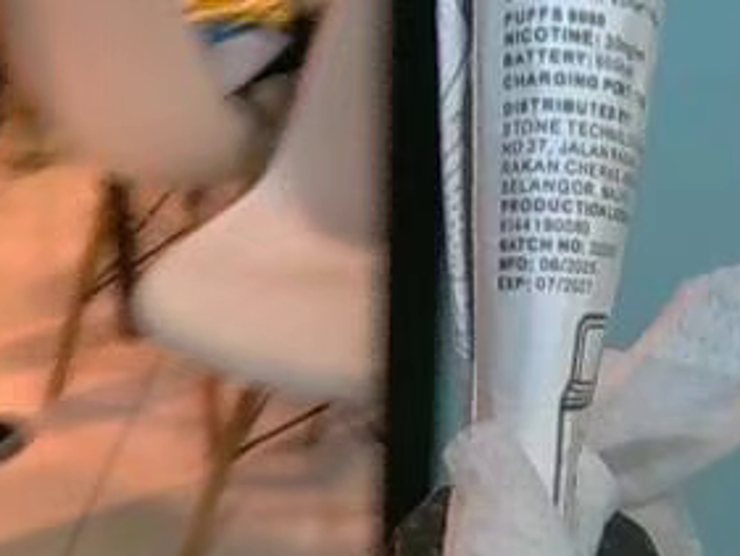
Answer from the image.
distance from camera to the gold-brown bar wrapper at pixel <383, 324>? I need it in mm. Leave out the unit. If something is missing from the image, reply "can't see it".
can't see it

Check whether the camera can see a white wrapper.
yes

